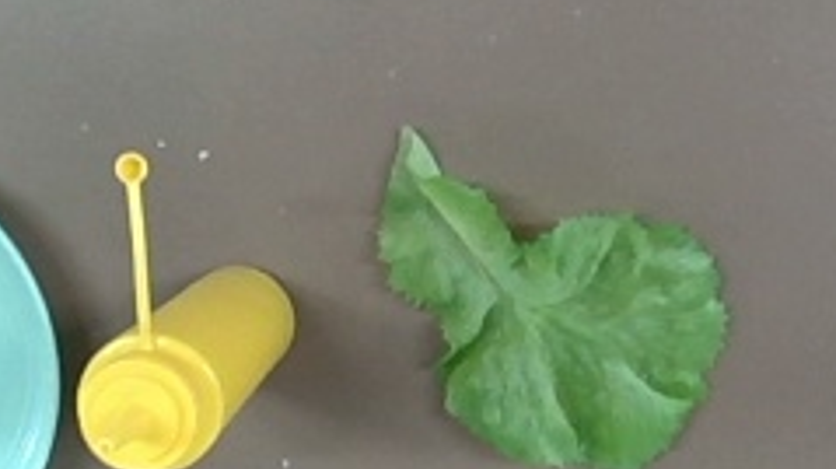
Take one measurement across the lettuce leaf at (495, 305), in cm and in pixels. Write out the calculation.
Physical span: about 14.9 cm
Endpoints: (379, 262), (709, 386)
Apparent span = sqrt((709 - 379)^2 + (386 - 262)^2) = 353 px
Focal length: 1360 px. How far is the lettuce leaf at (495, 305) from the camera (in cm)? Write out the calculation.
Distance from the camera = focal length * physical span / apparent span = 1360 * 14.9 / 353 = 57.4 cm
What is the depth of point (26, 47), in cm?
56.4
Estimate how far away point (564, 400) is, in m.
0.570
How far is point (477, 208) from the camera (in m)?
0.559
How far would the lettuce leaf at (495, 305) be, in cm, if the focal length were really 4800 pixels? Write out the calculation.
Distance from the camera = focal length * physical span / apparent span = 4800 * 14.9 / 353 = 202.6 cm
